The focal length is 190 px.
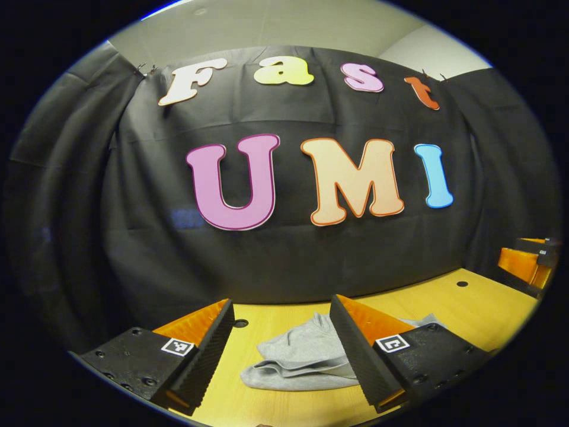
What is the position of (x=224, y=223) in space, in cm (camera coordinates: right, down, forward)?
(-17.7, 3.3, 54.5)

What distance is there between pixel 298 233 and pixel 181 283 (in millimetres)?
451

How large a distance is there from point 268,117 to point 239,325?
2.532 ft

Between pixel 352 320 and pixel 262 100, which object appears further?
pixel 262 100

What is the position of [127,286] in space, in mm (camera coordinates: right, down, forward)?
(-586, 309, 474)

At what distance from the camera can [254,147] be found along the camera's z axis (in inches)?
20.78

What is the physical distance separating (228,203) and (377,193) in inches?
18.12

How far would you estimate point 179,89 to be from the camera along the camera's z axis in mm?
556

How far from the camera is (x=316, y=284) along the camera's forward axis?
1.880 feet

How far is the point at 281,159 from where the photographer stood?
1.794 ft

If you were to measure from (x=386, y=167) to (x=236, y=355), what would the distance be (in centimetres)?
76.0

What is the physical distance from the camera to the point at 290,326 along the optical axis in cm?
47.6

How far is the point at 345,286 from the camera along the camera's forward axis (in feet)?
1.853

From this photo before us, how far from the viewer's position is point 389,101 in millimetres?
567

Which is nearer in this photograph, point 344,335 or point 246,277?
point 344,335

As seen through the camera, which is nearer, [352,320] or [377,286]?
[352,320]

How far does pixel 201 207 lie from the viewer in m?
0.543
